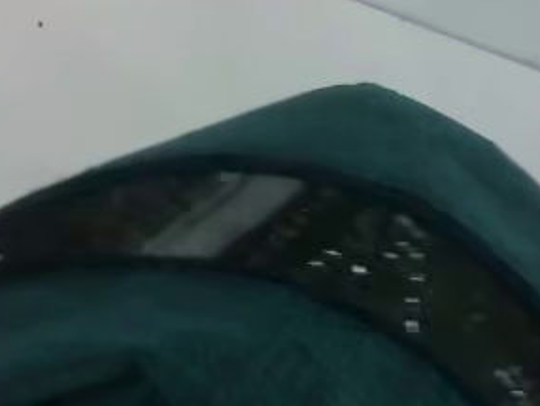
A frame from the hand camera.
Can you tell how far the point at (101, 89) is from the camera?

about 16 inches

what is the distance from camera to the point at (208, 0) minus the distance to the point at (27, 165)

about 5 inches

please estimate depth for the point at (108, 65)

about 17 inches

